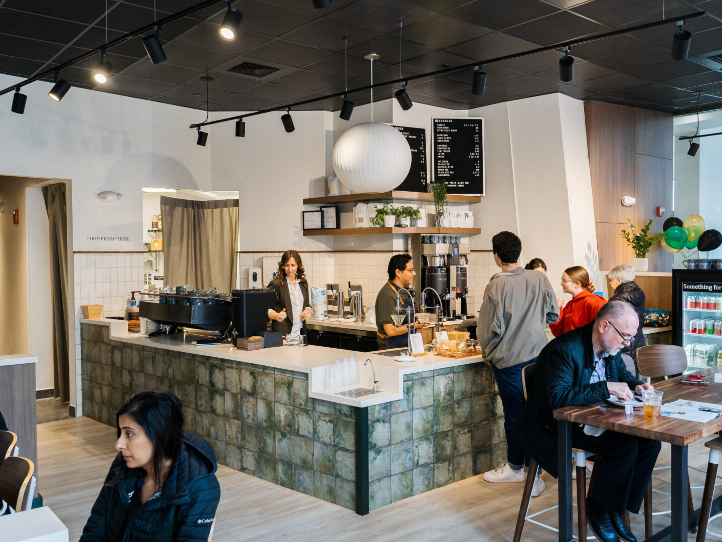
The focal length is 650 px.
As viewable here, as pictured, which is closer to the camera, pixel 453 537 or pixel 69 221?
pixel 453 537

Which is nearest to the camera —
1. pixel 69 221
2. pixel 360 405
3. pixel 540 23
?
pixel 360 405

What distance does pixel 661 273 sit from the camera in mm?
6823

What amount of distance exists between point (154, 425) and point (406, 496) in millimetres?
2460

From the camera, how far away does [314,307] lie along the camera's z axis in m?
7.18

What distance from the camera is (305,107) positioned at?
7.21m

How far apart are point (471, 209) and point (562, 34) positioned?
2642 millimetres

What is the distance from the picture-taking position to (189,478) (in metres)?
2.04

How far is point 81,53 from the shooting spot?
17.6ft

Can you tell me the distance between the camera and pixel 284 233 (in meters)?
7.33

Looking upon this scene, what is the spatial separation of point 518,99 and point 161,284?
4.87 m

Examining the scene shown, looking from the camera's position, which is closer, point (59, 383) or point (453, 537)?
point (453, 537)

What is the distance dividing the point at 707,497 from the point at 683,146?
566 centimetres

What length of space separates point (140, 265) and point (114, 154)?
118cm

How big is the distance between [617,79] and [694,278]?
6.78 ft

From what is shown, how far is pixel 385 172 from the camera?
470cm

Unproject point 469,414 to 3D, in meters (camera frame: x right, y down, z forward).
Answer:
(0.75, 0.99, 4.47)

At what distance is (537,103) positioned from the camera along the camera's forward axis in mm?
6663

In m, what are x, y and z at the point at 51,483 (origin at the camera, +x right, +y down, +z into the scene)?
(-2.16, 1.48, 4.57)

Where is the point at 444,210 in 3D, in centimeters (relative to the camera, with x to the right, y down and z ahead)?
(90, -64, 691)

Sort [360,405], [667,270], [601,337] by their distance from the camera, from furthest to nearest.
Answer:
[667,270], [360,405], [601,337]

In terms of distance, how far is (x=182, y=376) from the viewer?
516 cm
